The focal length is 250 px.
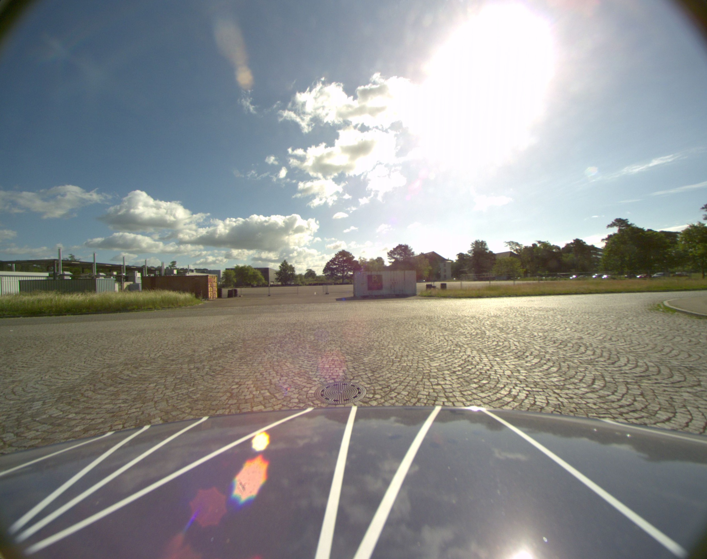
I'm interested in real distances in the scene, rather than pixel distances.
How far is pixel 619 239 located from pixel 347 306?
69443mm

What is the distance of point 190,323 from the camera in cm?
1107

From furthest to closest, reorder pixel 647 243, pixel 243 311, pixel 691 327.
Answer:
pixel 647 243, pixel 243 311, pixel 691 327

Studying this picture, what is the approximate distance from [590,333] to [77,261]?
248 feet

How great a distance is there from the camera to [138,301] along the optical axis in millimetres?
18000

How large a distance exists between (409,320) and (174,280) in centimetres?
2486

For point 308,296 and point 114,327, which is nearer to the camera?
point 114,327

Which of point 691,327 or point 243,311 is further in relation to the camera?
point 243,311

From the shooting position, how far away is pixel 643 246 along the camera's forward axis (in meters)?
50.9

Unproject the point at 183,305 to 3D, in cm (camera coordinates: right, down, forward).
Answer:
(-1347, 184, 1955)

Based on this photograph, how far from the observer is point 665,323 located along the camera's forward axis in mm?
9004

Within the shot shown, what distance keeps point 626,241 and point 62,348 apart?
80911mm

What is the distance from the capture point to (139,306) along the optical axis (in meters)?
17.8

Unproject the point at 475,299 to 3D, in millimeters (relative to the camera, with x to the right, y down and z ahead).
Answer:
(10186, 1406, 21036)

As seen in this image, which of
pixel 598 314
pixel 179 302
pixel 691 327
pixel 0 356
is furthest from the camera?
pixel 179 302

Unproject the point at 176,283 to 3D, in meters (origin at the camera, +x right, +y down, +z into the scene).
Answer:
(-17.73, 0.09, 24.71)

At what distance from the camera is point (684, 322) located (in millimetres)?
9361

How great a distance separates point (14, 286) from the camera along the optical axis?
35857 mm

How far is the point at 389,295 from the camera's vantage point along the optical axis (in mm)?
24519

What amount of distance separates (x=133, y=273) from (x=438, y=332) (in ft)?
276

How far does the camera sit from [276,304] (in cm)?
2004

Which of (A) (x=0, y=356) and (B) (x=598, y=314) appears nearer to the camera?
(A) (x=0, y=356)

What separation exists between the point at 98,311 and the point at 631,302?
35.2m
